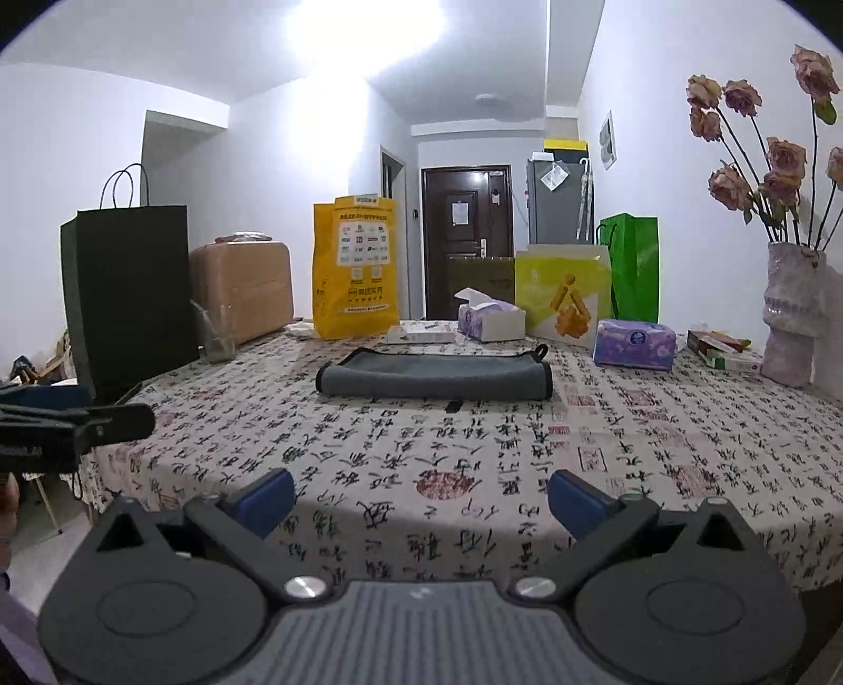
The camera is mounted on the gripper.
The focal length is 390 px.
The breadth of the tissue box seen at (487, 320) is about nine centimetres.
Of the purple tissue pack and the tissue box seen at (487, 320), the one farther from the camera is the tissue box.
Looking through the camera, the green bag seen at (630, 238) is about sixty-five centimetres away.
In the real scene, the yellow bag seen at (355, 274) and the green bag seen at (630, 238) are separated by fifty-six centimetres, point to point.
